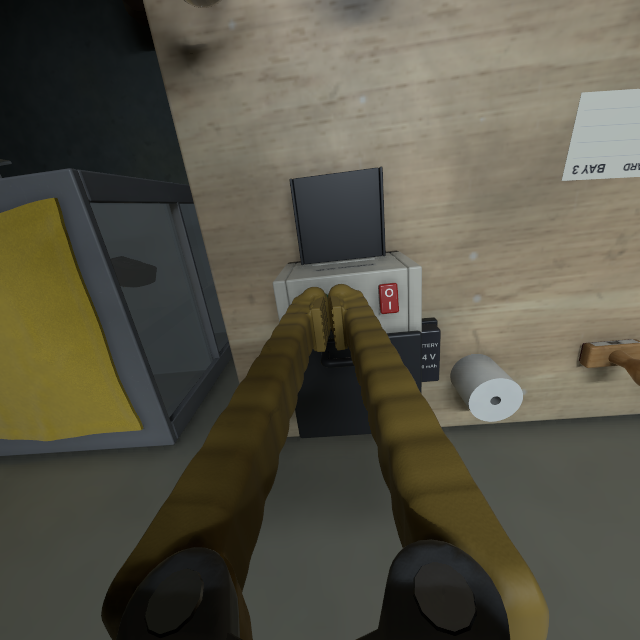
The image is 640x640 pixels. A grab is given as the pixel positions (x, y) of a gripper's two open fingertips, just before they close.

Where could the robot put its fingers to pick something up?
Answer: [[454, 403], [512, 365]]

